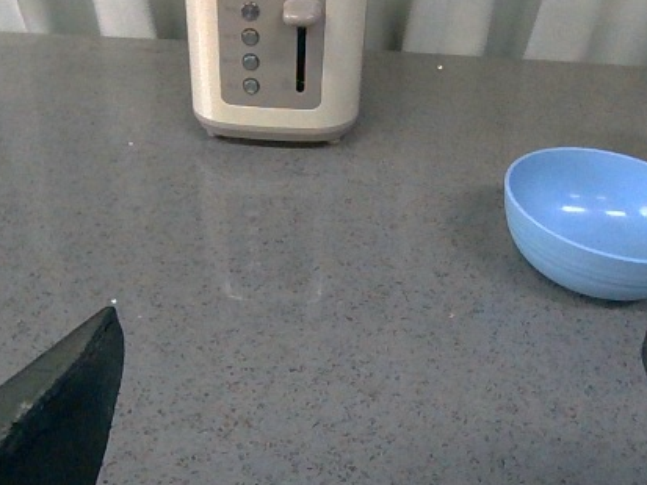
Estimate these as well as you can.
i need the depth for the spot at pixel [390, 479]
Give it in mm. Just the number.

295

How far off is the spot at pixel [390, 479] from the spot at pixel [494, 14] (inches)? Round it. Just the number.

25

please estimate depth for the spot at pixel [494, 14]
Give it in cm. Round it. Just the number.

76

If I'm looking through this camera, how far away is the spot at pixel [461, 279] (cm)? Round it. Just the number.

42

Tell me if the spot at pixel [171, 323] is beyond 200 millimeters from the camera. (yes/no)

yes

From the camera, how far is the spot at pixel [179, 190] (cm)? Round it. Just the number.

50

